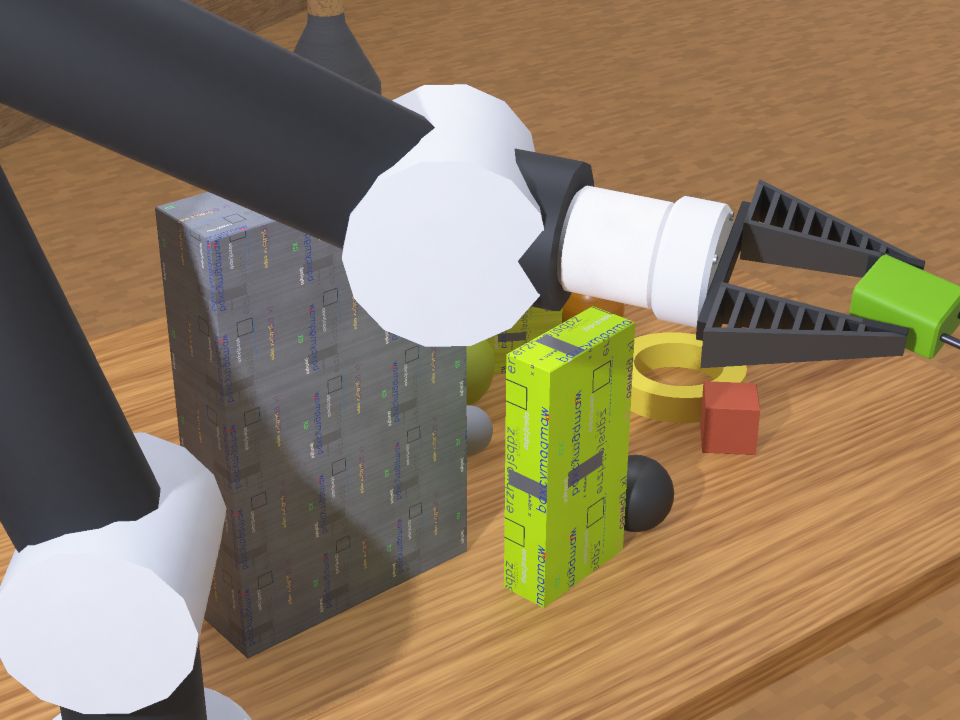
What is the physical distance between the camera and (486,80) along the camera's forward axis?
14.746 feet

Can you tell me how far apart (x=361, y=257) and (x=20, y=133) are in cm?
350.8

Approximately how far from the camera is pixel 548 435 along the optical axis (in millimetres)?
1020

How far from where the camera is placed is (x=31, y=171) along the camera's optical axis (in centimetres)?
389.4

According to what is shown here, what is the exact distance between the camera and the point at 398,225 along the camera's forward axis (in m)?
0.787

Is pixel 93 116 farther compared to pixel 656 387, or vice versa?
pixel 656 387

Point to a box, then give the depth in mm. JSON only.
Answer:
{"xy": [305, 423], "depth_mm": 995}

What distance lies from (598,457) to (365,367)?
179mm

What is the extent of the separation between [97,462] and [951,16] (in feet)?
15.498

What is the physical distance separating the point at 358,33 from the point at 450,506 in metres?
3.940

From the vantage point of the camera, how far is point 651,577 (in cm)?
112.0

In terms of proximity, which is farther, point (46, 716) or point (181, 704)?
point (46, 716)

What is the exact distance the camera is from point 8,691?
3.324 ft

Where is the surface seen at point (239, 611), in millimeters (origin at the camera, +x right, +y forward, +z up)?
(-156, 1026, -163)

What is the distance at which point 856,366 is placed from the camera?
138.9 cm

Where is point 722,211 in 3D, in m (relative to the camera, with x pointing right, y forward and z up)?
(0.121, 0.789, 0.074)

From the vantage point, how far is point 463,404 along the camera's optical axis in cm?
108.4

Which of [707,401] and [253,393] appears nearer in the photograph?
[253,393]
